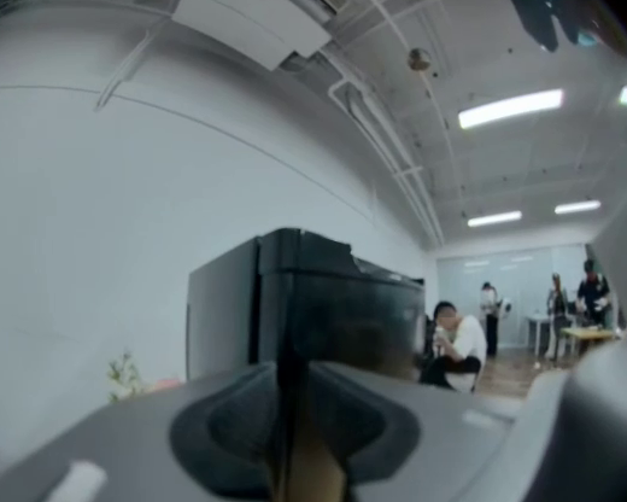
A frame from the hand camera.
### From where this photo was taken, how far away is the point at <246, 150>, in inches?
41.8 inches

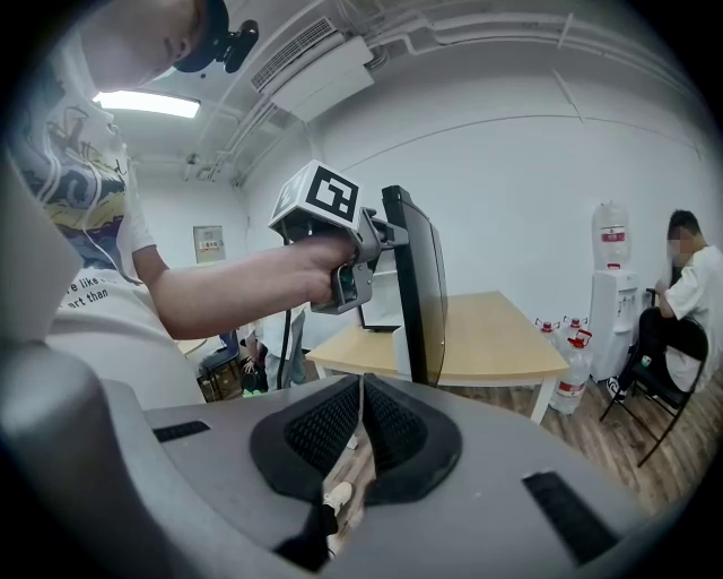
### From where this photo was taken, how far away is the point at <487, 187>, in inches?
40.7 inches

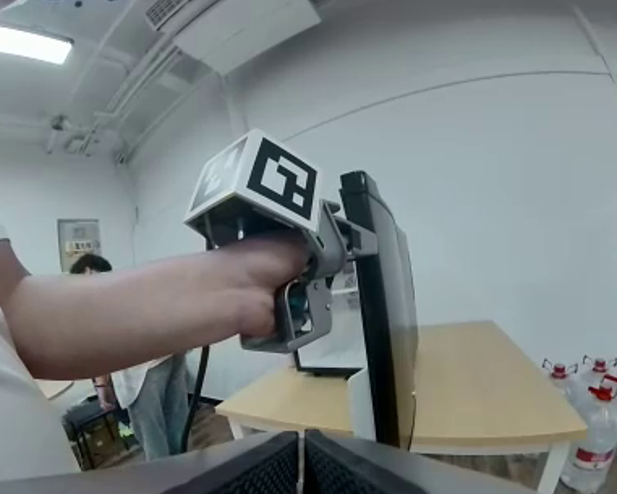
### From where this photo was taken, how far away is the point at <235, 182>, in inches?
6.0 inches

